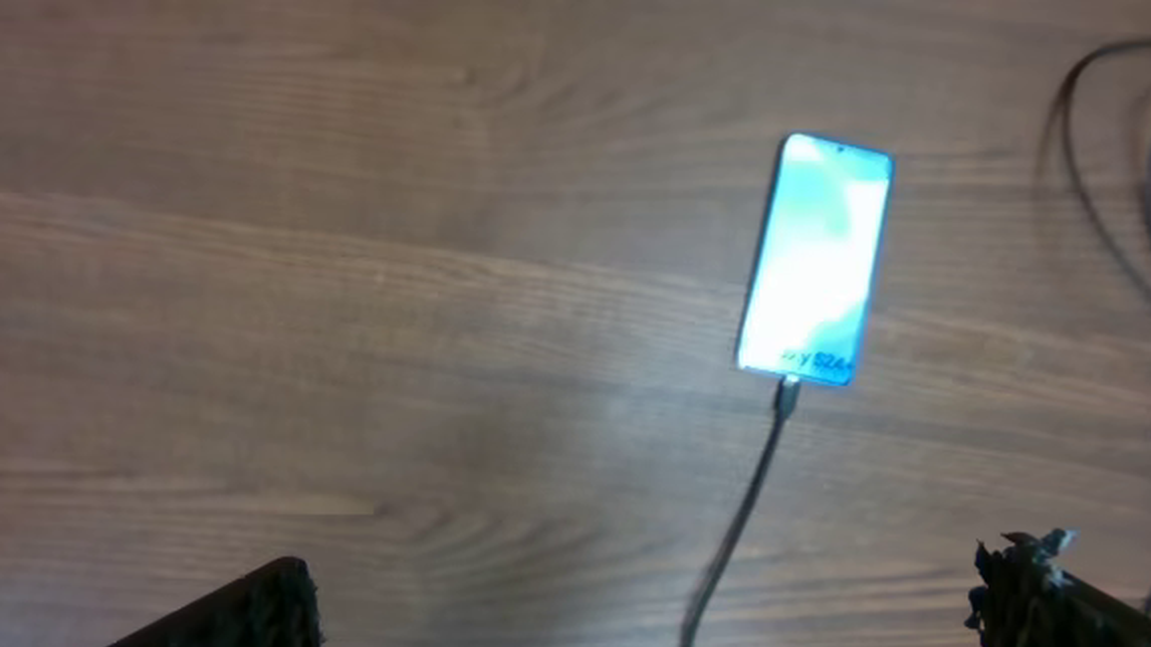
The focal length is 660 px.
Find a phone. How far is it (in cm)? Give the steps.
Position in the image: (828, 197)
Opposite edges: (793, 374), (839, 143)
Apparent size = √((839 − 793)² + (374 − 143)²) = 236 px
Physical size ≈ 15.5 cm
Depth = focal length × physical size ÷ apparent size = 660 × 15.5 ÷ 236 = 43.3 cm
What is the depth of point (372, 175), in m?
0.418
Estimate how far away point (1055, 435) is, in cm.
42.8
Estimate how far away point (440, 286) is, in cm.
41.4
